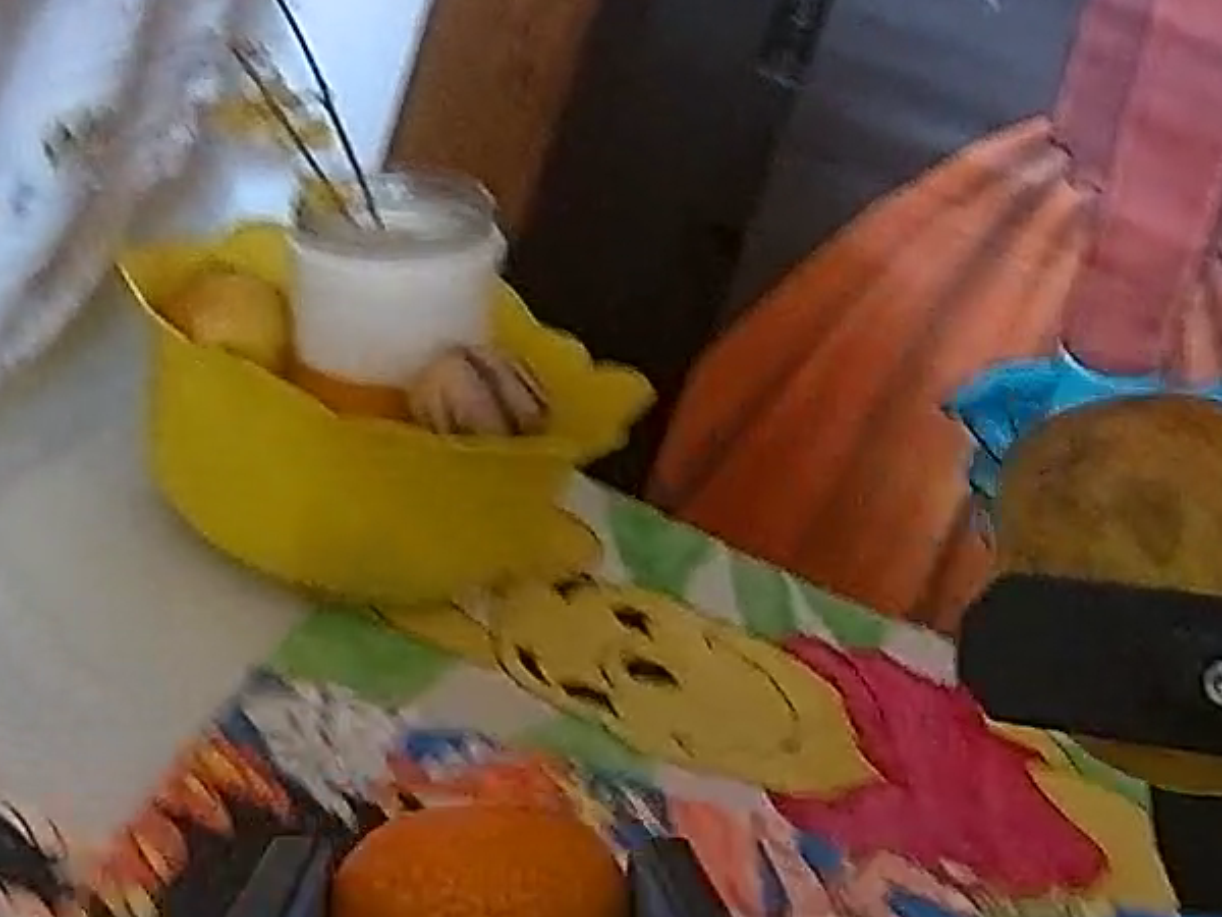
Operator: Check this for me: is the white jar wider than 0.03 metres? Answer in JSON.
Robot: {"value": true}
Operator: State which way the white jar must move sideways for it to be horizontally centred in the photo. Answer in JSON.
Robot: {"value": "right"}
